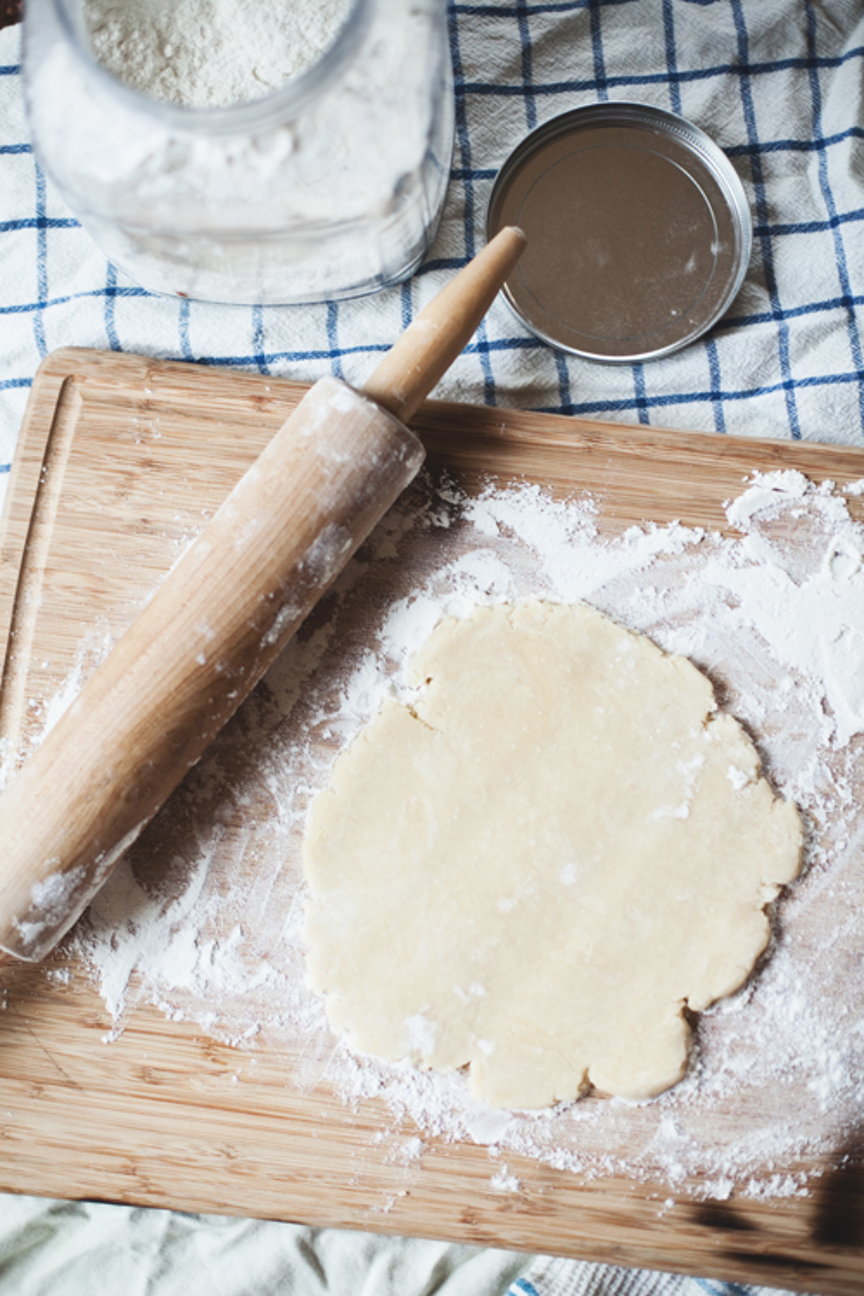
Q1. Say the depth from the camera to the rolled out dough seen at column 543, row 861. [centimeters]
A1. 54.7 centimeters.

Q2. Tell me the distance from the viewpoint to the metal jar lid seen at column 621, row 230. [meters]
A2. 0.609 meters.

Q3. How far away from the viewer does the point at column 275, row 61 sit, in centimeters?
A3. 51.2 centimeters.

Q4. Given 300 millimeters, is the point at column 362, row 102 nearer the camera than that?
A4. No.

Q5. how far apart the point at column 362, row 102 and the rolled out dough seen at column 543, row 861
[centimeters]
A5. 30.1 centimeters.

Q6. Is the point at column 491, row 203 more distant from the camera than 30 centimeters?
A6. Yes.

